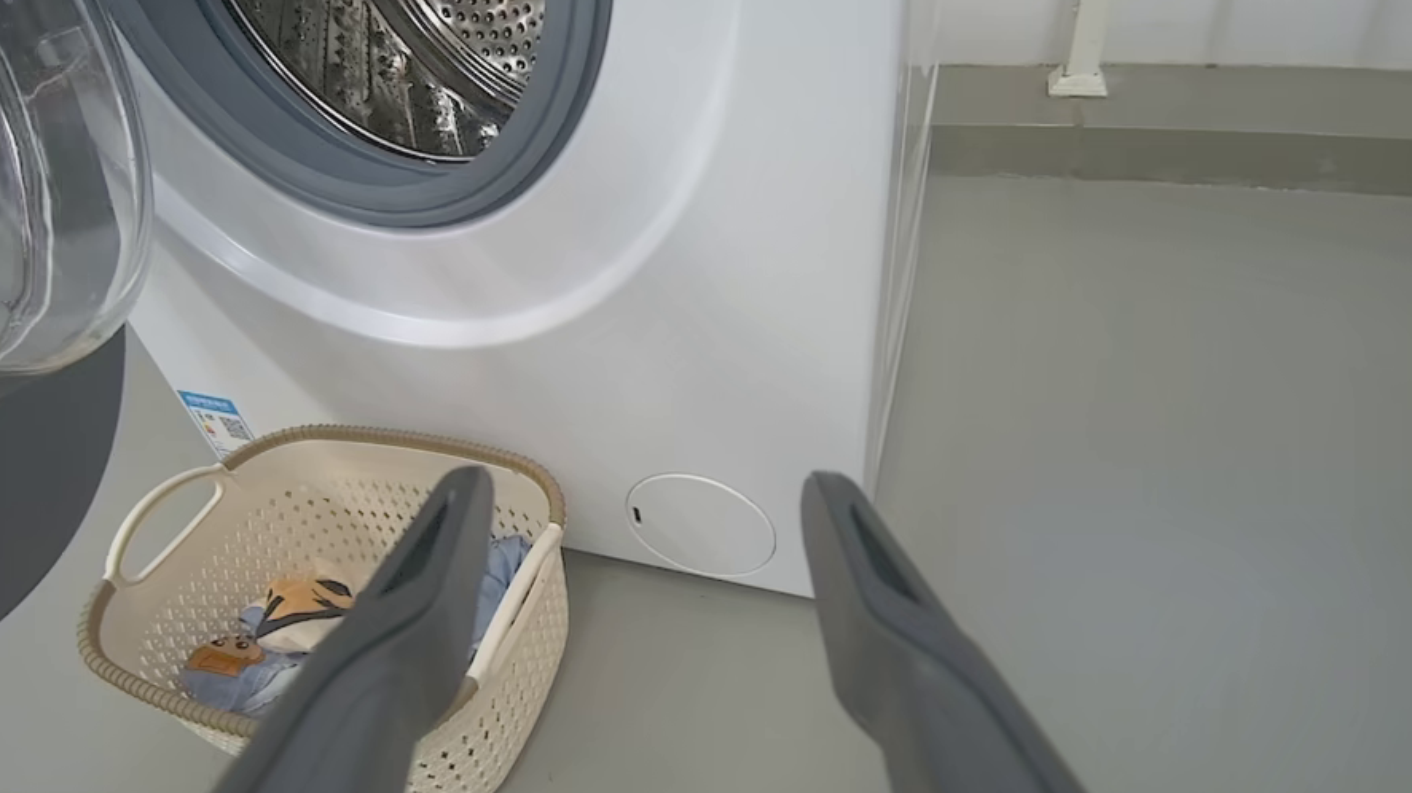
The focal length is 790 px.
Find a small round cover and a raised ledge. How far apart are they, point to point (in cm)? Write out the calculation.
Small round cover: at (700, 526), depth ≈ 52.6 cm
Raised ledge: at (1278, 112), depth ≈ 90.9 cm
Difference in the image plane ≈ 83.9 cm
Depth difference = 90.9 − 52.6 = 38.3 cm
Total distance = √(difference in the image plane² + depth difference²) = √(83.9² + 38.3²) = 92.2 cm
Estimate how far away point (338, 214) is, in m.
0.489
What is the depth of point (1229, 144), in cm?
89.3
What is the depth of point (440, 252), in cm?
48.4
